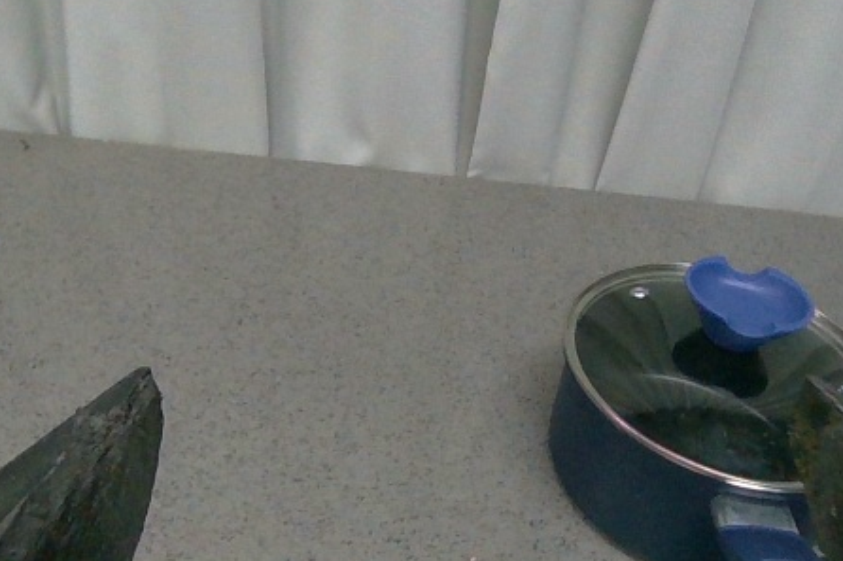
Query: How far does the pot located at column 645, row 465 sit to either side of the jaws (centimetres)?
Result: 10.8 centimetres right
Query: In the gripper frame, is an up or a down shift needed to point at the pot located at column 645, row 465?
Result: down
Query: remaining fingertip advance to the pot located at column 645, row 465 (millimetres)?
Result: approx. 185 millimetres
